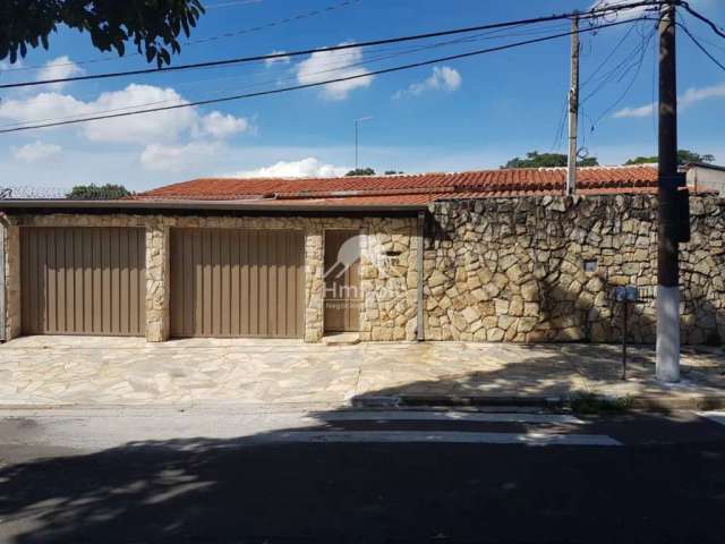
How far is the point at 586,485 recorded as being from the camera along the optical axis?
439cm

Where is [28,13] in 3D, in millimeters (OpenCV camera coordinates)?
(-2390, -1854, 4219)

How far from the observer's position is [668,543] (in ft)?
11.4

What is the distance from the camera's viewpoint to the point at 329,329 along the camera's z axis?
37.3ft

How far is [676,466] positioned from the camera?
481 cm

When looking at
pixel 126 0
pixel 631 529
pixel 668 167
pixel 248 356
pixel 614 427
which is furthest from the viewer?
pixel 248 356

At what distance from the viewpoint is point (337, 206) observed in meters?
10.7

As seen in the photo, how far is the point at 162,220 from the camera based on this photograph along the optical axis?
11.0 meters

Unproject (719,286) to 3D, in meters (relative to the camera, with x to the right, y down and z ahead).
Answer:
(6.42, 0.25, 10.59)

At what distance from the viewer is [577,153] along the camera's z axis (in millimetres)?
12688

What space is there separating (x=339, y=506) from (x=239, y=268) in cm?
770

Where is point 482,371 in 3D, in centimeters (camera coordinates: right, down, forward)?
(177, 147, 871)

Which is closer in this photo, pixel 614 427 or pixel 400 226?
pixel 614 427

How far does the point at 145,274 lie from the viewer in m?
11.3

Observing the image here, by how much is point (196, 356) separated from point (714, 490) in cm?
794

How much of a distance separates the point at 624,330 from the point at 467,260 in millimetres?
3449

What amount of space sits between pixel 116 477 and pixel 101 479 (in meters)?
0.11

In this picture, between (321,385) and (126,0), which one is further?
(321,385)

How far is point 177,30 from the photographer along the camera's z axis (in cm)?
467

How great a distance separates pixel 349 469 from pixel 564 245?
7379mm

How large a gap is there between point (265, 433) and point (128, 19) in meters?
4.02

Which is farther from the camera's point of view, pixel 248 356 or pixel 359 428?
pixel 248 356

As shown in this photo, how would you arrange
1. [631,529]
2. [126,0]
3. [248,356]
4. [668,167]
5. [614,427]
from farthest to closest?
[248,356] > [668,167] > [614,427] > [126,0] > [631,529]
